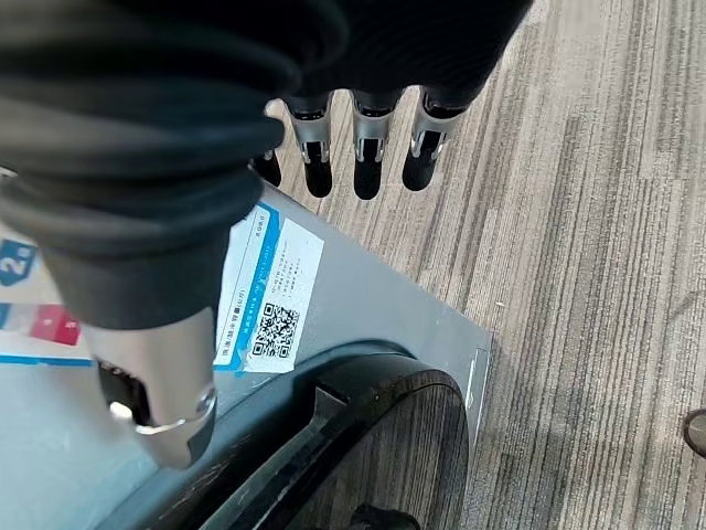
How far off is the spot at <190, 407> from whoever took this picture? approx. 0.078 m
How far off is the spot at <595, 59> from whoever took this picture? approx. 0.592 m
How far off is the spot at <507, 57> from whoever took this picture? approx. 0.675 m
